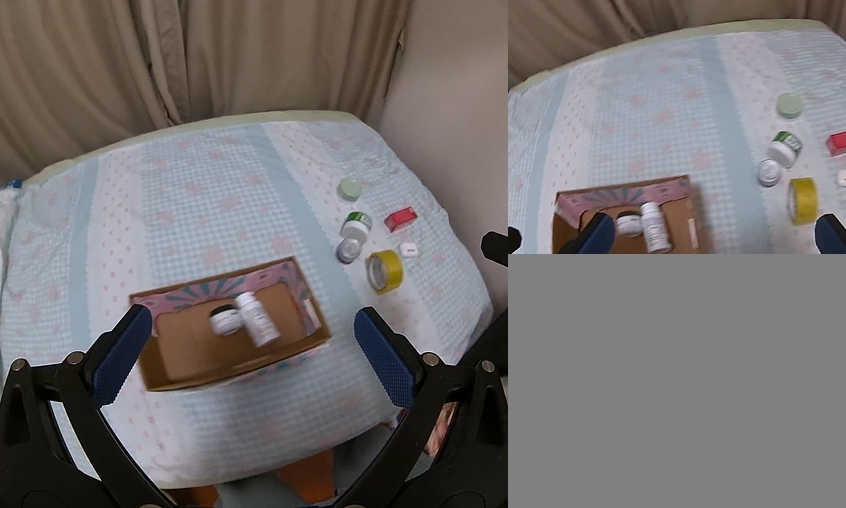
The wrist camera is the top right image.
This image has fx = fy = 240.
Operator: For a two-finger grasp, how wide is the small silver-topped jar at <769, 173>?
Robot: 5.4 centimeters
Operator: i need the depth for the yellow tape roll at <804, 200>
Robot: 40.9 centimeters
